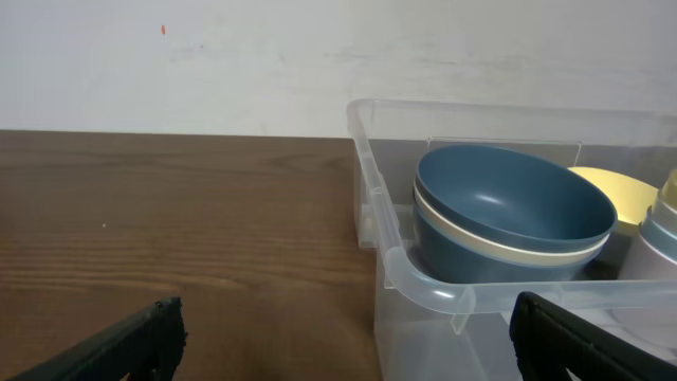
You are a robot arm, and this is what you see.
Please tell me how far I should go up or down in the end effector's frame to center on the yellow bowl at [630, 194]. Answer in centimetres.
down 9.7
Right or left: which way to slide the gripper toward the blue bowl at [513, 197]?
right
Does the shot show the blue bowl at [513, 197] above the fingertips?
yes
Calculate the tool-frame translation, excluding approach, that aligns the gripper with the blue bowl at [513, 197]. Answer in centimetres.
right 18.6, then down 9.5
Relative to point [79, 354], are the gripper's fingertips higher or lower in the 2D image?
higher
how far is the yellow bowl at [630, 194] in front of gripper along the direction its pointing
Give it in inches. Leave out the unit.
10.6
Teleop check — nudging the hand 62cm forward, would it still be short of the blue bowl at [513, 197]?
no
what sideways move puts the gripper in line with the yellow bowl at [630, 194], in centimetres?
right 32.4
